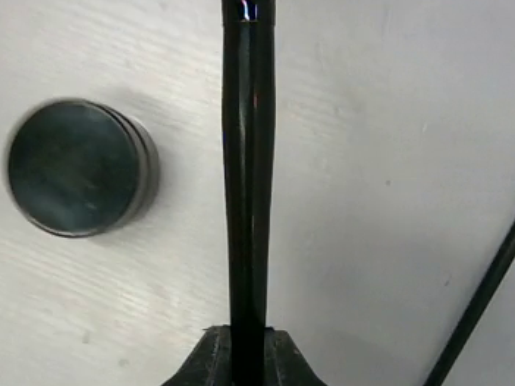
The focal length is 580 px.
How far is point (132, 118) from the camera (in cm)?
21.2
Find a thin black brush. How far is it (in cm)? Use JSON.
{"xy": [247, 175], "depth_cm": 12.5}
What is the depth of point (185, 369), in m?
0.11
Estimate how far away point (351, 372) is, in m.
0.22
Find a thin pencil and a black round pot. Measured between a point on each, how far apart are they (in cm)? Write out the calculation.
Thin pencil: pixel (487, 283), depth ≈ 21.0 cm
Black round pot: pixel (82, 168), depth ≈ 18.3 cm
Offset across the image ≈ 14.5 cm
Depth offset = 21.0 - 18.3 = 2.7 cm
Straight-line distance = √(offset across the image² + depth offset²) = √(14.5² + 2.7²) = 14.7 cm
